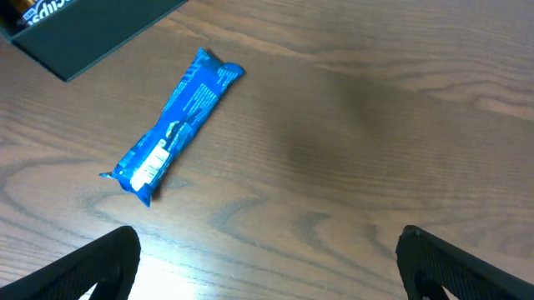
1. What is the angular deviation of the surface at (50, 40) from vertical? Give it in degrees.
1
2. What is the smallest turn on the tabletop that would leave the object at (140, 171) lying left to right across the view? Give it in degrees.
57
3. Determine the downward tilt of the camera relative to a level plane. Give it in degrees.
76
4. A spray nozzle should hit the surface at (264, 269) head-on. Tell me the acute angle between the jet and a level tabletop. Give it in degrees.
90
